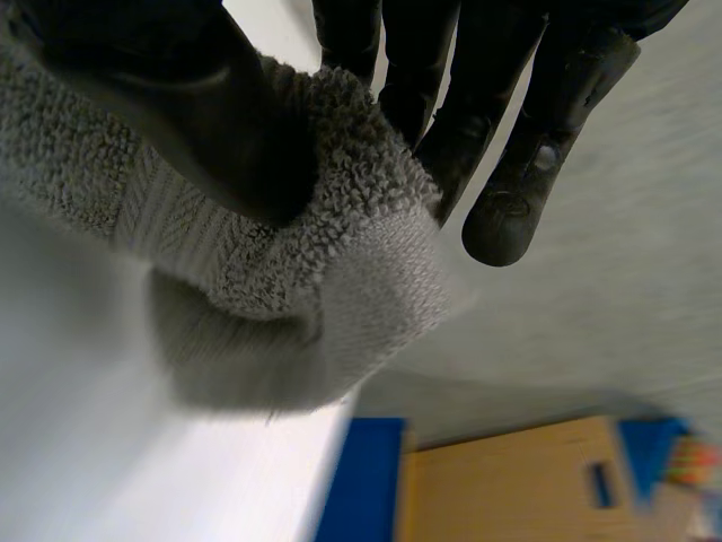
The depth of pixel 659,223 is 64cm.
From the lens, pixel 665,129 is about 58cm away.
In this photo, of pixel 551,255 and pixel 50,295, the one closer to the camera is pixel 50,295.
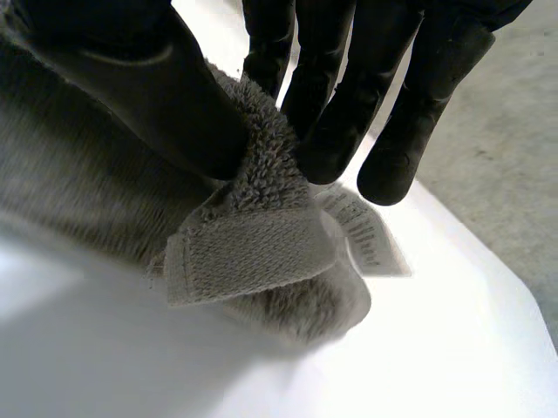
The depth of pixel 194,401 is 13cm.
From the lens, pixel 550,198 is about 56cm away.
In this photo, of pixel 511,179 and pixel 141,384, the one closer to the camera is pixel 141,384.
